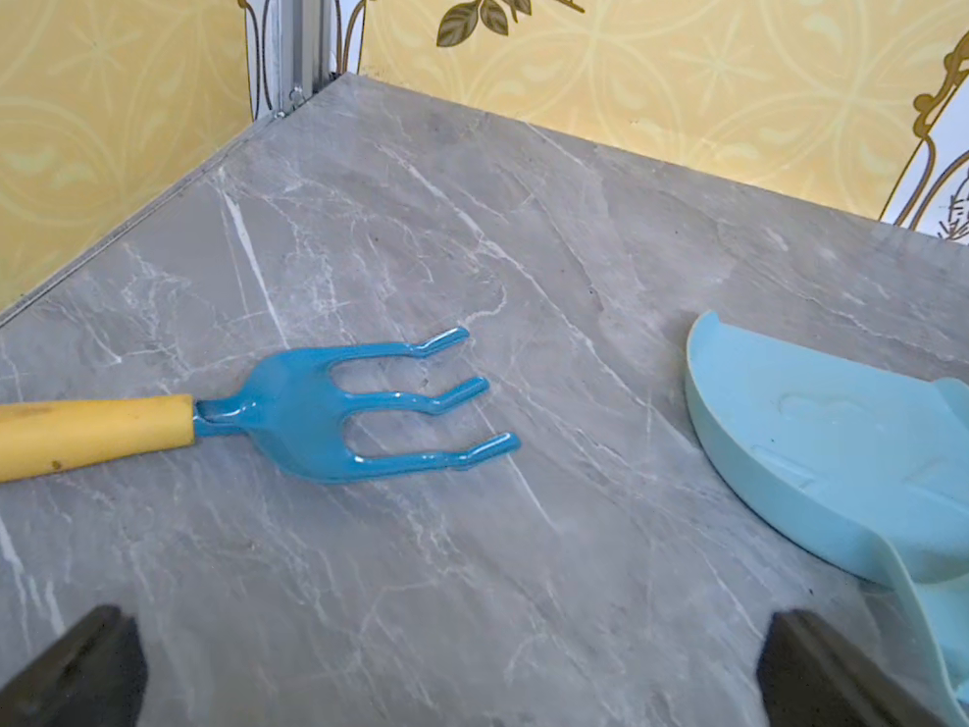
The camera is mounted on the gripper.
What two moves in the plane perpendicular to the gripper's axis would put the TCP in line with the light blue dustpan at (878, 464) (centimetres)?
Right 18.9 centimetres and down 11.0 centimetres
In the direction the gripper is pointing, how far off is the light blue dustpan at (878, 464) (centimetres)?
15.7 centimetres
